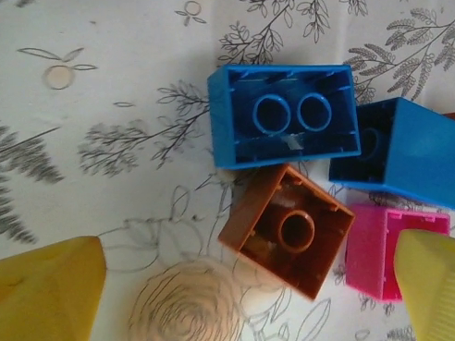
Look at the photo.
### If each object's y is its pixel distance from the top edge of the image, which is farther from zero, the blue brick seen at 275,114 or the orange-brown lego seen at 275,237?
The orange-brown lego

### Viewing this photo on a small screen that starts at the top and scrolls down, which of the orange-brown lego seen at 275,237 or the blue brick seen at 275,114 comes into view first?
The blue brick

